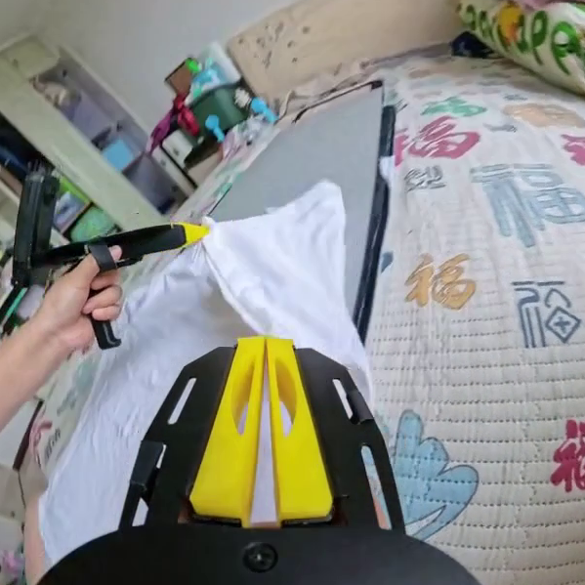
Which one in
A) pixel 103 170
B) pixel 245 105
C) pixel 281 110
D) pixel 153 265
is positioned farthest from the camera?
pixel 103 170

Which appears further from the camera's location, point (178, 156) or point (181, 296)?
point (178, 156)

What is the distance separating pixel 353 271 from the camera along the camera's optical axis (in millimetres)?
321

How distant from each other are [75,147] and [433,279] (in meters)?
3.318

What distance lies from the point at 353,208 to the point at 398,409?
0.981 feet

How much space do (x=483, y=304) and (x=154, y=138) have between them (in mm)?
2698

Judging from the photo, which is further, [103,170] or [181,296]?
[103,170]

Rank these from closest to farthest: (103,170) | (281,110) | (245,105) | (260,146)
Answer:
(260,146) < (281,110) < (245,105) < (103,170)

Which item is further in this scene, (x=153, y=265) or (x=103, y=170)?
(x=103, y=170)

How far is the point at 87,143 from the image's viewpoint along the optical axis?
2.198 meters

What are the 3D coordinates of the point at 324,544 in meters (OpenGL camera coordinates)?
(0.008, -0.048, -0.038)

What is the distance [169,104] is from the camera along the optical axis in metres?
2.243

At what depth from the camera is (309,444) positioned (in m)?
0.067

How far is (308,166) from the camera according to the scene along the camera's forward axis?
633 millimetres

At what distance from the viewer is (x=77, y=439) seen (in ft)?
1.271

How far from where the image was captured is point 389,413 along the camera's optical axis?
21.0 centimetres

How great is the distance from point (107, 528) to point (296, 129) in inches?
51.81

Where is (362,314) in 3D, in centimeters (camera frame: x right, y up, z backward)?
(7.3, -2.1, -27.9)

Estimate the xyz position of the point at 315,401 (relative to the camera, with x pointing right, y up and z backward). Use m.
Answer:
(0.008, -0.034, -0.082)

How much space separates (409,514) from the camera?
14.7 centimetres

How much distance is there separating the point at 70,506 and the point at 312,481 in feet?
1.784

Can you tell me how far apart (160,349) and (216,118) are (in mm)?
2147

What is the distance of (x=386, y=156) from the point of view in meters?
0.493
